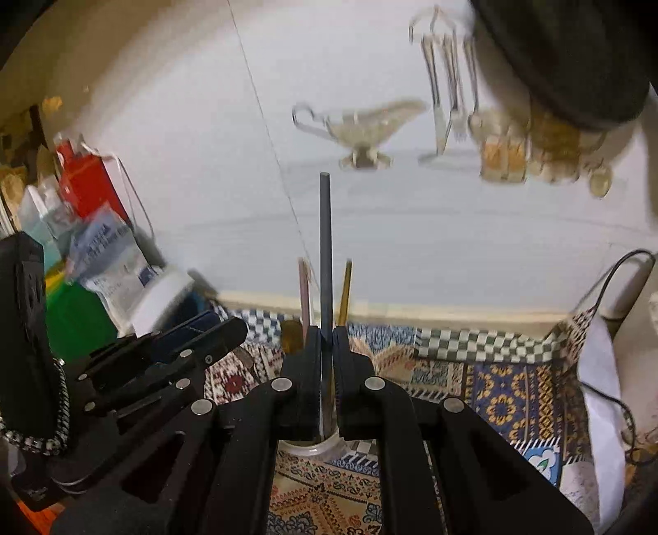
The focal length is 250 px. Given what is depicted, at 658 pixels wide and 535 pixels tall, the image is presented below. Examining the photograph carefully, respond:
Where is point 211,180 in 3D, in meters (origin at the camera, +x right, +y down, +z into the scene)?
(-0.154, -0.127, 0.316)

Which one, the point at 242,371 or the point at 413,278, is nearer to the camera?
the point at 413,278

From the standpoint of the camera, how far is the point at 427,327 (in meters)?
0.344

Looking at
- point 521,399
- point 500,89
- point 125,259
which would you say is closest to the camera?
point 500,89

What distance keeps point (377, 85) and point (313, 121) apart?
0.076 m

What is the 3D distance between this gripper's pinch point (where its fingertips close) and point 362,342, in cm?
25.3

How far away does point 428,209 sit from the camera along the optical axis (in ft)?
0.819

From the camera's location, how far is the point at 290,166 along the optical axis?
27.0 cm

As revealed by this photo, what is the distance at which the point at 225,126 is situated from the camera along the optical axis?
0.254 m

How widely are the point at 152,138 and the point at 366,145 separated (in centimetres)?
32.3

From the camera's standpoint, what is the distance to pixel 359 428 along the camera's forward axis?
0.211 ft

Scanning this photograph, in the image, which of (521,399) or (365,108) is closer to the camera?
(365,108)

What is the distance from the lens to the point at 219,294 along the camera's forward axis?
0.491 m

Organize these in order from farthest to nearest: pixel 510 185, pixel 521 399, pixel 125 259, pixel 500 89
pixel 125 259
pixel 521 399
pixel 510 185
pixel 500 89

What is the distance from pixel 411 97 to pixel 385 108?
0.028m

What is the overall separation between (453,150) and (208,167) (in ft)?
0.982

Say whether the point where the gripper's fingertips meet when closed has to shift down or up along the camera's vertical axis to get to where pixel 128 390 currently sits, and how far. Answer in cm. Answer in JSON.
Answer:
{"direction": "down", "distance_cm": 2.1}

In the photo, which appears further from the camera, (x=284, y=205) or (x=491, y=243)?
(x=284, y=205)

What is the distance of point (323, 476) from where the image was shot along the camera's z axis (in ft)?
0.764

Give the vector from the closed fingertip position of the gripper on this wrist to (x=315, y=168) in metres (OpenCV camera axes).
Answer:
(-0.008, -0.150, 0.133)

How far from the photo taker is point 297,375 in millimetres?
86

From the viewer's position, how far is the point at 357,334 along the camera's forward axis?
37.5 cm

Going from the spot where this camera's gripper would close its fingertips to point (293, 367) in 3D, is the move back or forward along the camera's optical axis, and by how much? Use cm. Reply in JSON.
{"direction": "back", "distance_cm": 3.9}

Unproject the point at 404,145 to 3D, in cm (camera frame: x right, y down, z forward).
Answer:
(8.1, -12.2, 21.4)

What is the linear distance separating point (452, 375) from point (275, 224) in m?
0.320

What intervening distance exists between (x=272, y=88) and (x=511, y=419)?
0.479 meters

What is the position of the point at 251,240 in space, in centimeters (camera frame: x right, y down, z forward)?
(-10.5, -4.6, 36.9)
